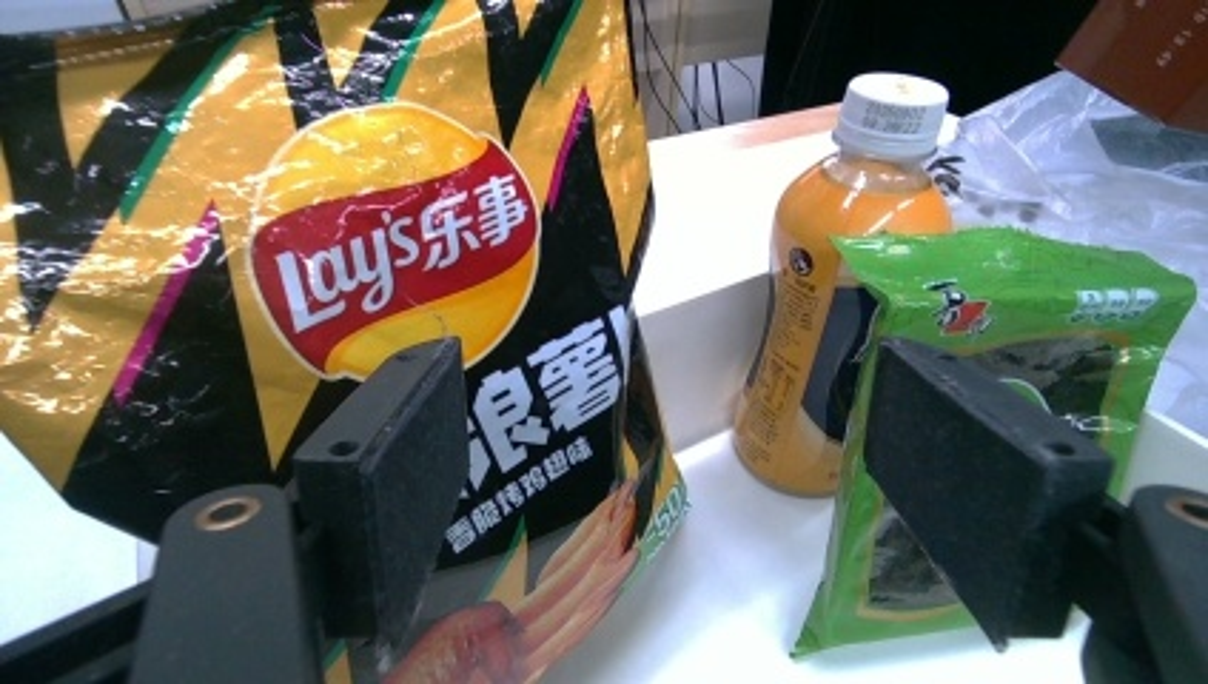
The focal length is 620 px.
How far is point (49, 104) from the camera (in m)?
0.10
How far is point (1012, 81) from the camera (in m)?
1.27
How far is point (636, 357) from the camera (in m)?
0.18
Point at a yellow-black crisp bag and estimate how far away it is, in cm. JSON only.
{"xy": [320, 183], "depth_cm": 11.6}
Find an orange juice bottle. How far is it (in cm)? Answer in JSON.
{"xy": [867, 192], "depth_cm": 20.0}
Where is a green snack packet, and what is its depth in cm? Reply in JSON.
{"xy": [1064, 312], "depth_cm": 17.3}
